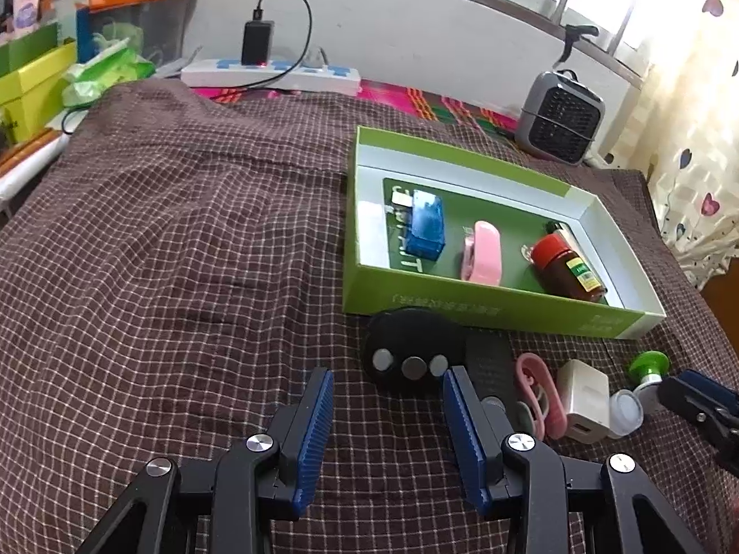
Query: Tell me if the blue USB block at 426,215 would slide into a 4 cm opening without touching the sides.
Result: yes
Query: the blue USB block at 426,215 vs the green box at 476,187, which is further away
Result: The green box is the farther one.
